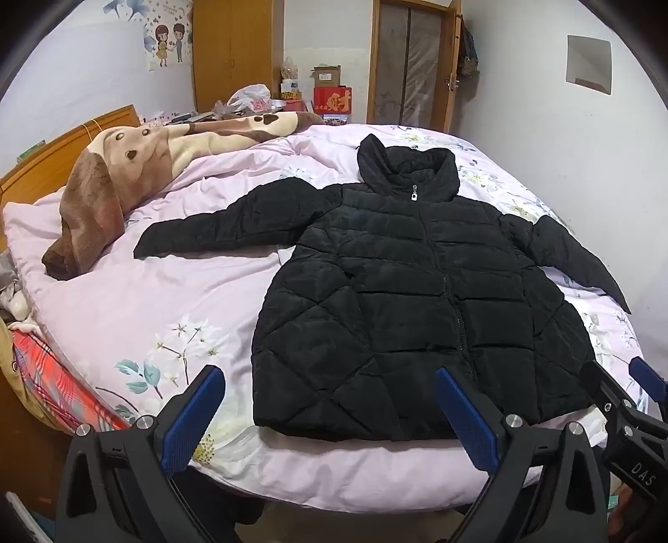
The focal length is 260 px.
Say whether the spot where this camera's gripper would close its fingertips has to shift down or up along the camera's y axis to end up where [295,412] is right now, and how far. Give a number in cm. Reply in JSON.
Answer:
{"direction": "down", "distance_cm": 6.9}

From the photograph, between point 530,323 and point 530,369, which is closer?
point 530,369

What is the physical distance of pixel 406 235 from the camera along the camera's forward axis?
412 mm

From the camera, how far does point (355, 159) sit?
0.684m

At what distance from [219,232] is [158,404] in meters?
0.324

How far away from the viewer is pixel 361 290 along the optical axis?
1.063 ft

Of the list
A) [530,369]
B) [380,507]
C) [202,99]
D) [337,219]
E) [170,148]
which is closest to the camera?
[380,507]

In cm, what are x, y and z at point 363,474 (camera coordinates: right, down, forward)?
(3.0, 16.5, 18.7)

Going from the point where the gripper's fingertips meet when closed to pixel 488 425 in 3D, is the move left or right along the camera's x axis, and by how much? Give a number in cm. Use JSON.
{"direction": "right", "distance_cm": 5.1}

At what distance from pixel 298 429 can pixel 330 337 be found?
0.104 metres

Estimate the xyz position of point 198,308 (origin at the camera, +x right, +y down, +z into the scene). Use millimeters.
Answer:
(-186, 25, 330)

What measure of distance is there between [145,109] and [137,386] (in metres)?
1.866

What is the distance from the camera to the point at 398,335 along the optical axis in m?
0.283

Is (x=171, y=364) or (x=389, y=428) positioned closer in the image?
(x=389, y=428)

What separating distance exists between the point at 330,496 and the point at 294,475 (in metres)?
0.040

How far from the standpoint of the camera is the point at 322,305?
30.4cm

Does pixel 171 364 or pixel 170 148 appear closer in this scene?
pixel 171 364

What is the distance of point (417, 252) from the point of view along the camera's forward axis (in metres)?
0.384

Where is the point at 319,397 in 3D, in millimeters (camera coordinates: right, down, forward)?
(-10, 94, 216)

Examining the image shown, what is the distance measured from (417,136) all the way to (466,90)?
1.745 m

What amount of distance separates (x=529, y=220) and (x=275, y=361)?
0.633 metres

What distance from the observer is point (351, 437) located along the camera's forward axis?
203mm

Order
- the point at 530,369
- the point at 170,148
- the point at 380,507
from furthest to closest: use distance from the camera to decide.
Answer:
the point at 170,148
the point at 530,369
the point at 380,507

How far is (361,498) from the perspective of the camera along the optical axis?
175 mm

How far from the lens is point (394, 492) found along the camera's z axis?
0.175m

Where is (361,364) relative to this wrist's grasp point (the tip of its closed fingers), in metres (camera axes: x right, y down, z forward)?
(0.032, 0.039, 0.123)

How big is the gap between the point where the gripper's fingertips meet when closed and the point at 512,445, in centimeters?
9.6
